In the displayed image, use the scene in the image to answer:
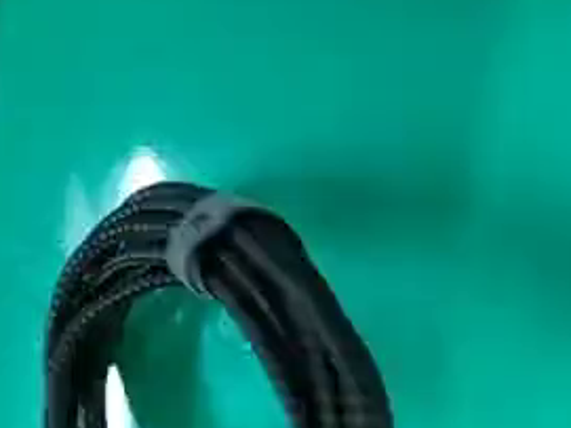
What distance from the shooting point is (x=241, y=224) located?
0.176 m

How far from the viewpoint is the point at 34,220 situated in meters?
0.266

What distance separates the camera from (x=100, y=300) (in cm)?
23.0

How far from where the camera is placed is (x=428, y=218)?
0.204 meters

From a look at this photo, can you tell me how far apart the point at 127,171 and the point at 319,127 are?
6.4 cm

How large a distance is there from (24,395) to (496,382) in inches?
6.21

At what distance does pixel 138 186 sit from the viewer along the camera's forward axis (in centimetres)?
24.8

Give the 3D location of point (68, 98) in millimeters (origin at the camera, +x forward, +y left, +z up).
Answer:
(258, 65, 34)

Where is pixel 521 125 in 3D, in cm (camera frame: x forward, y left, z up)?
(19.3, -5.7, 2.1)

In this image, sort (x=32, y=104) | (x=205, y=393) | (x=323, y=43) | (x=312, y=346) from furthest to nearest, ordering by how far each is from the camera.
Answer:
(x=32, y=104) → (x=205, y=393) → (x=323, y=43) → (x=312, y=346)

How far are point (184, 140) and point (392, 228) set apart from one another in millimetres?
68

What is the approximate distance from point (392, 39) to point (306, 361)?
88 millimetres

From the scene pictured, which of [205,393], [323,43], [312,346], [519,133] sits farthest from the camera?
[205,393]

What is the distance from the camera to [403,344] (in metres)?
0.208

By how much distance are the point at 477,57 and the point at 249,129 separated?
0.066m

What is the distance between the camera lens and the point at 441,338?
0.203m

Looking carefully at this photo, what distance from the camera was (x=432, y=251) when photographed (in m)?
0.204

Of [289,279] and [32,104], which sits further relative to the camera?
[32,104]

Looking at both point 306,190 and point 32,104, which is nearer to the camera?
point 306,190

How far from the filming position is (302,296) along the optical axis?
6.61 inches

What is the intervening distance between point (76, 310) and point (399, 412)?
9.6 centimetres

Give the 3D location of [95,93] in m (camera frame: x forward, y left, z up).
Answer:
(0.253, 0.055, 0.035)
